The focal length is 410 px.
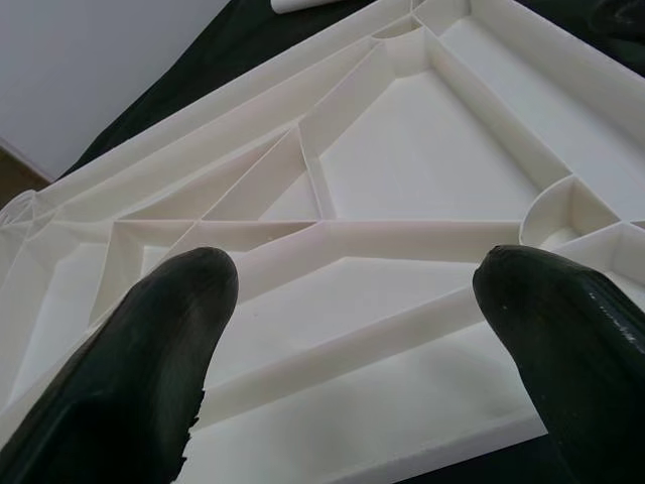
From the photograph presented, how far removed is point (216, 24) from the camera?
0.61 meters

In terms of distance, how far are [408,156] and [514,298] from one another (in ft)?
0.63

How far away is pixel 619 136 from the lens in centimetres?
20.3

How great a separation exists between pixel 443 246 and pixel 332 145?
14.1cm

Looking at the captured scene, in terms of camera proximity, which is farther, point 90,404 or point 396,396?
point 396,396

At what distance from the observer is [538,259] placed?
80 mm

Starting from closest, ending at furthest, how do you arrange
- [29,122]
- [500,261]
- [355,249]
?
[500,261] → [355,249] → [29,122]

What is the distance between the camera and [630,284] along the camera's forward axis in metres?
0.16

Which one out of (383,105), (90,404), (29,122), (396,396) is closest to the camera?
(90,404)

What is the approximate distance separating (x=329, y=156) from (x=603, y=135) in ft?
0.56

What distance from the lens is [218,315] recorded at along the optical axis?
9.1cm

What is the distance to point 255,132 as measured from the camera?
347 mm

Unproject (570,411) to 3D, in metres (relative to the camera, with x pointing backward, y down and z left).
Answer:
(-0.069, 0.029, -0.042)

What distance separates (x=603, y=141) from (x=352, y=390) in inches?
6.98

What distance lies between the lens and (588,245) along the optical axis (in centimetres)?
16.6

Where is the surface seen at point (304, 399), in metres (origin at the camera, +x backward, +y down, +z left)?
(-0.192, 0.075, 0.011)

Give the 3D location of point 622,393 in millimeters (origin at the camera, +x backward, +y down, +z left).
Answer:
(-58, 22, -43)

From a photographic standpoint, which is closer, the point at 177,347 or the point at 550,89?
the point at 177,347

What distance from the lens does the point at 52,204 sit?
355 mm

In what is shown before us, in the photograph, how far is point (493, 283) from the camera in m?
0.10

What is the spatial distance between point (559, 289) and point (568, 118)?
0.638ft

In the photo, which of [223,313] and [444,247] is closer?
[223,313]

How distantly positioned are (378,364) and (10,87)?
25.29 inches
